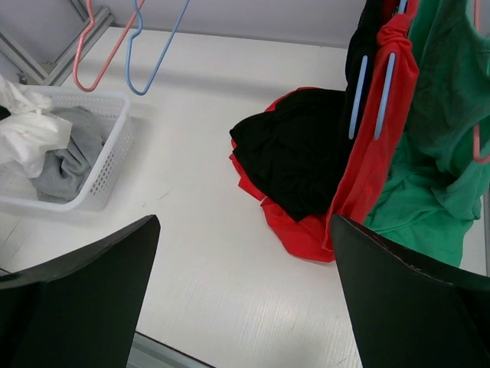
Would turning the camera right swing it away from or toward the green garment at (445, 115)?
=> toward
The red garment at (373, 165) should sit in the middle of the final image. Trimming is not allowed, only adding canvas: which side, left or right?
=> right
